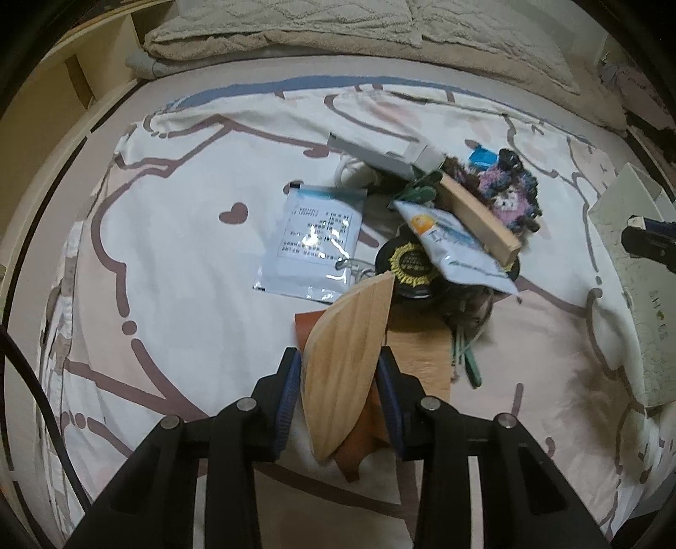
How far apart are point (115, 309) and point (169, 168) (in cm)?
15.9

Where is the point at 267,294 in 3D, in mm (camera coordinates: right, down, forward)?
(-48, 2, 175)

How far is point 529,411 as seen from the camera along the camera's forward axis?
0.137 metres

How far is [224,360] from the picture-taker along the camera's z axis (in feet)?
0.505

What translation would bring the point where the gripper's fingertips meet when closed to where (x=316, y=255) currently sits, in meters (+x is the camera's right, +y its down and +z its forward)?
(-0.014, -0.061, 0.053)

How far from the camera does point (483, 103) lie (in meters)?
0.268

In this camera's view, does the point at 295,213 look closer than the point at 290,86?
Yes

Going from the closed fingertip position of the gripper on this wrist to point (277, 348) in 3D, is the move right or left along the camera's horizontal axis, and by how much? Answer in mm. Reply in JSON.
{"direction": "left", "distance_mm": 37}

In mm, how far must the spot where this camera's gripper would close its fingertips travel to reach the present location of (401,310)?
58

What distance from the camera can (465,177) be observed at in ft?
0.615

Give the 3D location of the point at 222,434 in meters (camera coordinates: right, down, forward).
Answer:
(-0.033, 0.041, 0.062)

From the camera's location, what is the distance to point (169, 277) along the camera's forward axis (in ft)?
0.559

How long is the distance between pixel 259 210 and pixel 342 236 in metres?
0.076

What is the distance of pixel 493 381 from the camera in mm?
149

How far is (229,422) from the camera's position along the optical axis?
0.067 metres

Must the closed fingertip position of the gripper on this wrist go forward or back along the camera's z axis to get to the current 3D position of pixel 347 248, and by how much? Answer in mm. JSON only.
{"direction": "forward", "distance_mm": 55}

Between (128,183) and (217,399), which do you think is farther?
(128,183)

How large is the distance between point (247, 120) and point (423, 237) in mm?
247

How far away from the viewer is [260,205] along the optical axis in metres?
0.206

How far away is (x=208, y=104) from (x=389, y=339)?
0.334 m

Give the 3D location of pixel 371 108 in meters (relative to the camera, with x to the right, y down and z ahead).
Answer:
(0.042, -0.227, 0.262)

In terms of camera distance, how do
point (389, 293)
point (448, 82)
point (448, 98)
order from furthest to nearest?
point (448, 82), point (448, 98), point (389, 293)

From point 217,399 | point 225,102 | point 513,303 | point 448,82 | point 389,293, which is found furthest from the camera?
point 448,82

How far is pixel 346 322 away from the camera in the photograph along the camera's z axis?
10.5 centimetres

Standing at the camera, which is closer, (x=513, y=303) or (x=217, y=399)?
(x=217, y=399)

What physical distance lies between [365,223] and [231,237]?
0.351 feet

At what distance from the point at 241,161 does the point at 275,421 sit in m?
0.242
